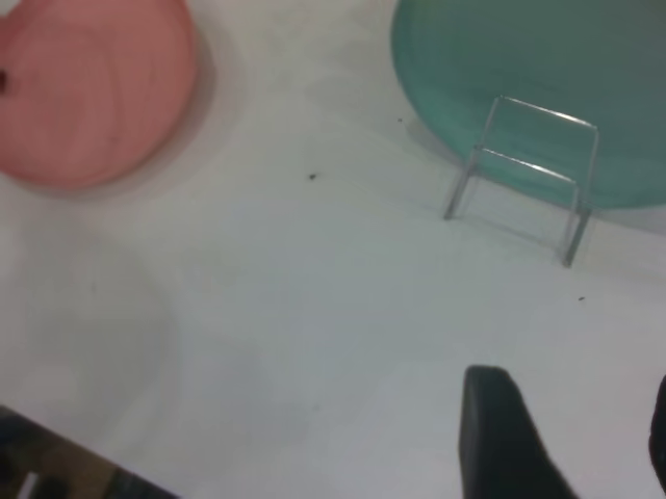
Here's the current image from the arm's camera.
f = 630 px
Judging from the image, how far is the rack near column 531, row 172 from pixel column 215, row 454? (in millimeters) Roughly is fine.
280 mm.
camera to the rack near column 531, row 172 distance pls
(in millimeters) Roughly is fine.
430 mm.
Work out how far the plate near column 94, row 94 is from the camera's viewpoint. (in millimeters) Roughly is fine.
519 mm.
How far back from the lens is pixel column 404, row 219? (in millimeters) Roughly is fine.
448 mm.
Which object lies further away from the lens, pixel column 517, row 107 or pixel column 659, row 76?
Pixel column 517, row 107.
I want the one farther from the camera, pixel column 234, row 186 or pixel column 641, row 164.
Pixel column 234, row 186.
Distance, the plate near column 94, row 94 to pixel column 234, row 186? (in millimeters) Roughly is fine.
148 mm.
